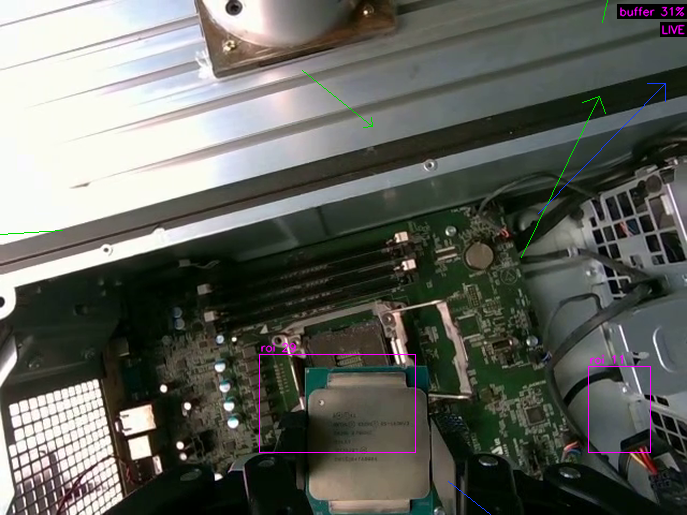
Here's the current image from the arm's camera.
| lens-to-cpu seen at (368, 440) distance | 0.148 meters. |
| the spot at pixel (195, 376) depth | 0.316 meters. |
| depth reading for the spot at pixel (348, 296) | 0.317 meters. |
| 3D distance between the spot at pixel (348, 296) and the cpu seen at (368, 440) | 0.174 meters. |
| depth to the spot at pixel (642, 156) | 0.270 meters. |
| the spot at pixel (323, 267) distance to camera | 0.320 meters. |
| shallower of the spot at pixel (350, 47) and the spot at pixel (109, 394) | The spot at pixel (109, 394). |
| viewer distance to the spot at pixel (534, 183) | 0.313 meters. |
